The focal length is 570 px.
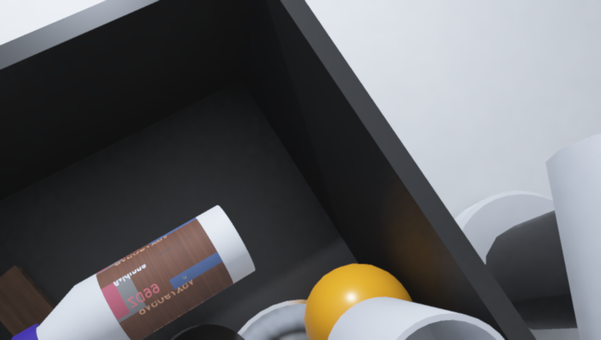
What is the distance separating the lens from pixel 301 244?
468 mm

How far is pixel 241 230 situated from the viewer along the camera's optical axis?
1.523 feet

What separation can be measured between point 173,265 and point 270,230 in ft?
0.53

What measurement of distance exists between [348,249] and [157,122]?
194 mm

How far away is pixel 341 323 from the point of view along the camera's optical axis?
33.4 centimetres

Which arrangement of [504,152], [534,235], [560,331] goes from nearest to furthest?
[534,235]
[560,331]
[504,152]

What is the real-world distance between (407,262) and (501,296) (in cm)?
7.6

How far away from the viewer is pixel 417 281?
0.37m

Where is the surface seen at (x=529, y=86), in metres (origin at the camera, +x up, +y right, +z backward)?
(0.081, 0.221, -0.548)

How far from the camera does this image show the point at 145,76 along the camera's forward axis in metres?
0.40

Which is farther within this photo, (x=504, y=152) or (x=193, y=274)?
(x=504, y=152)

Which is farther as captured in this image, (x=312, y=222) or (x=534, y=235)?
(x=312, y=222)

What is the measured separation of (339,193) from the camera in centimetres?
42.4

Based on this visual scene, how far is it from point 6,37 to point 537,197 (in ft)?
1.55

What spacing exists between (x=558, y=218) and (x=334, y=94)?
0.15 meters

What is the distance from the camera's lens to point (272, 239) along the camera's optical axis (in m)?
0.47

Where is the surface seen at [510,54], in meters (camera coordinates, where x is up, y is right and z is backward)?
(0.114, 0.207, -0.555)

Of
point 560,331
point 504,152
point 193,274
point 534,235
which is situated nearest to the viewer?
point 193,274

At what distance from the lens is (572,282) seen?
32.6 cm

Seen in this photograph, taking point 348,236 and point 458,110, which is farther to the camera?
point 458,110

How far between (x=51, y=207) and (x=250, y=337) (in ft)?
0.62

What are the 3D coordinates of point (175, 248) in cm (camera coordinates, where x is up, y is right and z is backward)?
(-4.4, -7.0, -31.7)

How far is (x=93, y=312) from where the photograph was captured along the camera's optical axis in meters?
0.30
